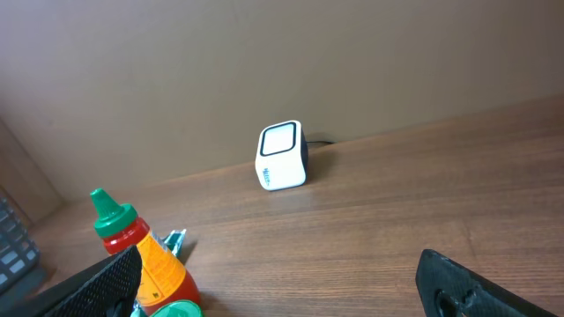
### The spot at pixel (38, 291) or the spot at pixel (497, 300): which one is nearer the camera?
The spot at pixel (497, 300).

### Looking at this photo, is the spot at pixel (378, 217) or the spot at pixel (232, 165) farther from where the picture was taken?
The spot at pixel (232, 165).

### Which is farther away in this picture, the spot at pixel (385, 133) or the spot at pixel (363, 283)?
The spot at pixel (385, 133).

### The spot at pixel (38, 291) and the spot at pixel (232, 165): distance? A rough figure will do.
441 mm.

